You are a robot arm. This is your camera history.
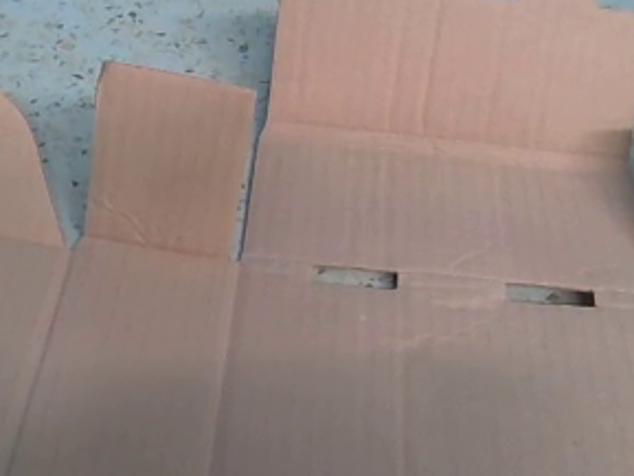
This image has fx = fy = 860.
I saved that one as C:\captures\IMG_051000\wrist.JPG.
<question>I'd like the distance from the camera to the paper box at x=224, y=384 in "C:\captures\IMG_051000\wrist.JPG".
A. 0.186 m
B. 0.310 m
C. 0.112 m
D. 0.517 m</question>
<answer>A</answer>
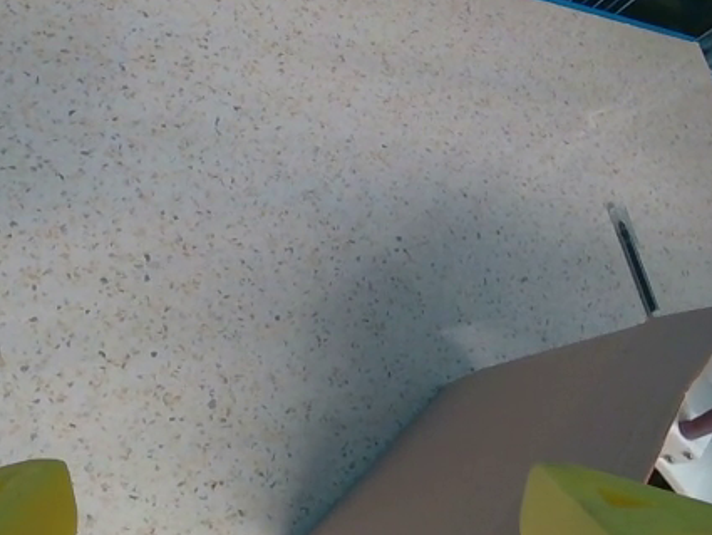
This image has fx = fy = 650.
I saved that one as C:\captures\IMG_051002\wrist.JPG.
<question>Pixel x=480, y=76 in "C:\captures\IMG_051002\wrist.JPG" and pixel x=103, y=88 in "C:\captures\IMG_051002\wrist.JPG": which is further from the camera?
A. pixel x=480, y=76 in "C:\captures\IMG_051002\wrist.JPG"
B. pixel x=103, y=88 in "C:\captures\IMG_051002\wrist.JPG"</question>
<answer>A</answer>
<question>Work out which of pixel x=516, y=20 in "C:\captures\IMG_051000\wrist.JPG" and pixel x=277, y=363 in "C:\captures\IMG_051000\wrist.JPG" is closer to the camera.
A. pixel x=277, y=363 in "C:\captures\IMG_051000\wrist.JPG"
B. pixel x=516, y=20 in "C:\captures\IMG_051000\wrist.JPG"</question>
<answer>A</answer>
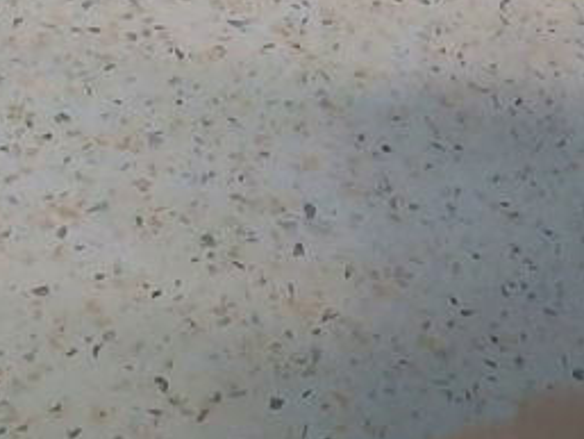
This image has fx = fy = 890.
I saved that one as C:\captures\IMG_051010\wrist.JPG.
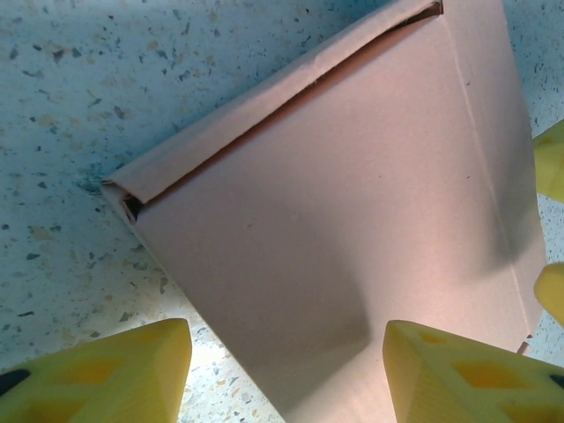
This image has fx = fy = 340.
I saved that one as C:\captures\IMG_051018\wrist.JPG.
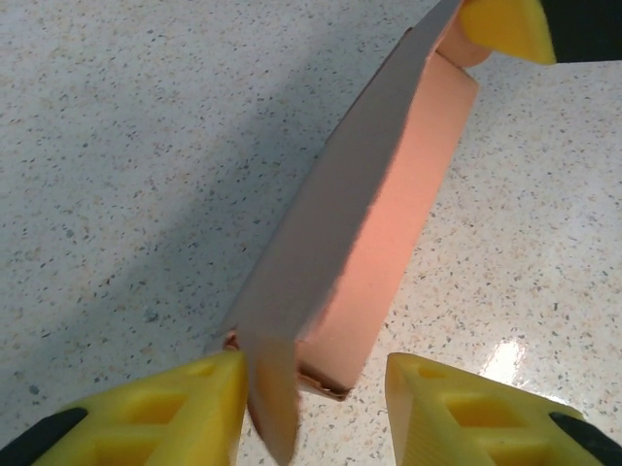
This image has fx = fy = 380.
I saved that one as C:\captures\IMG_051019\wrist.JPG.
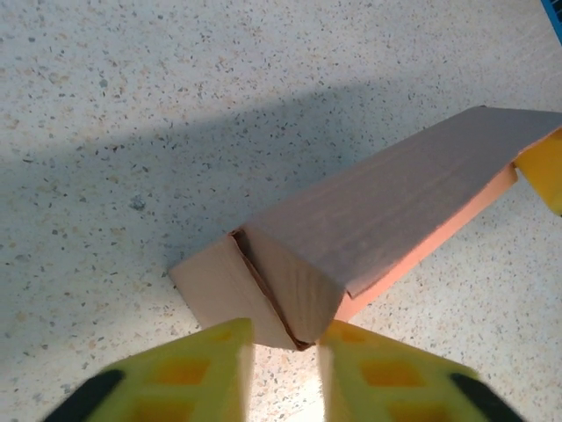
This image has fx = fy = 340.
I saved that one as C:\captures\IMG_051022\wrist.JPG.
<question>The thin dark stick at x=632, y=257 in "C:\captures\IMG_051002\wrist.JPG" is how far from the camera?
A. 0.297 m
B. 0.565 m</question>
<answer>B</answer>
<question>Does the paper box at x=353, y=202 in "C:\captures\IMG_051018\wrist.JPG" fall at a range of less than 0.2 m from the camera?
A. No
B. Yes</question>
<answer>B</answer>
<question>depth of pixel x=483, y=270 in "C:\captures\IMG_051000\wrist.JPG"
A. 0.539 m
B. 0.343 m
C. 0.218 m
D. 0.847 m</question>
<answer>C</answer>
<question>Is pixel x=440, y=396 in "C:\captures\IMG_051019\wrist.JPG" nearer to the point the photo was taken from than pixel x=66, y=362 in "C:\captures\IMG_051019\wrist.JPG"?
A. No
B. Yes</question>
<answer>B</answer>
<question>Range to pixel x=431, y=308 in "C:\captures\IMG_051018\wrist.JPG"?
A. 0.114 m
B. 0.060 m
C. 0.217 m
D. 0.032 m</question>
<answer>A</answer>
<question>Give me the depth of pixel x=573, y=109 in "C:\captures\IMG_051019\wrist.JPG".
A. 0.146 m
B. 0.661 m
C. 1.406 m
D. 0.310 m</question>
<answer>D</answer>
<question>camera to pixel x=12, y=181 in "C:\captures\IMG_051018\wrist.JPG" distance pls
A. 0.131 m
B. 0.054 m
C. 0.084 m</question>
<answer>C</answer>
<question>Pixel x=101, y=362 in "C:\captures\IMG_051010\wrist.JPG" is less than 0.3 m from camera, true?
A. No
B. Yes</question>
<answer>B</answer>
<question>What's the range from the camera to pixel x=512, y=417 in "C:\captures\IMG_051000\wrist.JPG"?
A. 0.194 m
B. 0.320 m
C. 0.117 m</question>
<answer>A</answer>
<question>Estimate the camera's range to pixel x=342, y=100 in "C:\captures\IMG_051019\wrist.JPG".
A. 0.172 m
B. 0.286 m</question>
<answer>B</answer>
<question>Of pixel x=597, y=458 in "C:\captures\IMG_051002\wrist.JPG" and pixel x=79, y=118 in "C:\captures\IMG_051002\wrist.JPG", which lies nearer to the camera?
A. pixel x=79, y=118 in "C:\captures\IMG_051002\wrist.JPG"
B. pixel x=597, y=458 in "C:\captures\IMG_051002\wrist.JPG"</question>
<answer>B</answer>
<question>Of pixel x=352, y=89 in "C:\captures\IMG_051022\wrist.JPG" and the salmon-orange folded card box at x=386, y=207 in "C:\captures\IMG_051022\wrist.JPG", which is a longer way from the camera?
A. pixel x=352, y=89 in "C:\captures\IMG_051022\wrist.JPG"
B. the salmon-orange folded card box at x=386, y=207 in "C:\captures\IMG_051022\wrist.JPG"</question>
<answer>A</answer>
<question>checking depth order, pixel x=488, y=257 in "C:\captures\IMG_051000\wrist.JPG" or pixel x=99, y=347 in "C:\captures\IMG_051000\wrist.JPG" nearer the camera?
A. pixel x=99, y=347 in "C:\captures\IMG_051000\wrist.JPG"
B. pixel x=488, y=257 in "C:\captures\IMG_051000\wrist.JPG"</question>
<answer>A</answer>
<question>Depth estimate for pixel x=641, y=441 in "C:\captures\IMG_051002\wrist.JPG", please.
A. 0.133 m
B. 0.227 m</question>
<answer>B</answer>
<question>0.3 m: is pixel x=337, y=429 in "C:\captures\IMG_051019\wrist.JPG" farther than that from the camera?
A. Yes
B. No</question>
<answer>B</answer>
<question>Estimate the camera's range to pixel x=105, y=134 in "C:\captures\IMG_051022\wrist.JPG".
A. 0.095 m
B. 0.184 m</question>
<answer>B</answer>
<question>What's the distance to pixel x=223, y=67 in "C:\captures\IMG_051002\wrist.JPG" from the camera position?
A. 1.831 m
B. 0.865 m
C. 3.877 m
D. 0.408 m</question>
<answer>D</answer>
